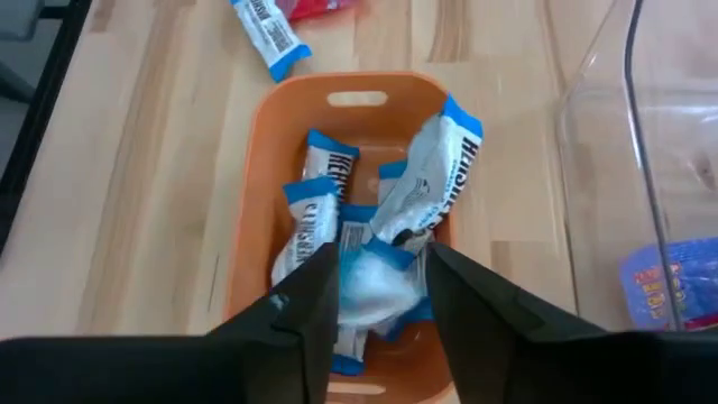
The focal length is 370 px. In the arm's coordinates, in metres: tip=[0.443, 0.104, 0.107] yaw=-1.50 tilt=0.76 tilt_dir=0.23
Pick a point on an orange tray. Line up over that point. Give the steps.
Orange tray: at (407, 376)
Spot straight below the gripper: (401, 295)
Error right in the picture: about 0.002 m
Error up in the picture: about -0.035 m
Picture right, in the arm's axes = (cos(yaw), sin(yaw)) = (cos(-1.50), sin(-1.50)) = (0.071, -0.997)
Picture up, in the arm's axes = (-sin(yaw), cos(yaw)) = (0.997, 0.071)
Move = error right * picture right + error up * picture up = 0.002 * (0.071, -0.997) + (-0.035) * (0.997, 0.071) = (-0.035, -0.004) m
Target = tip + move = (0.443, 0.104) + (-0.035, -0.004) = (0.408, 0.100) m
Length of the move = sqrt((-0.035)^2 + (-0.004)^2) = 0.035 m
Lined up to begin with (within 0.02 m)? 0.035 >= 0.02, so no
